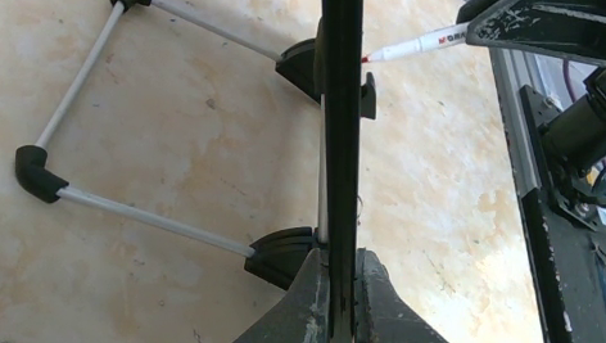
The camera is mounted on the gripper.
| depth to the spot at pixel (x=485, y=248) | 38.7 cm |
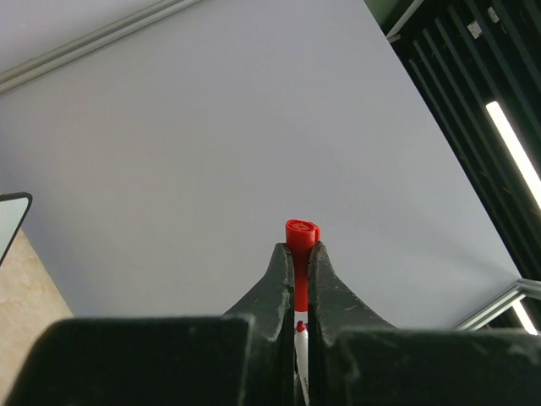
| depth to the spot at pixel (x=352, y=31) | 90.2 cm |
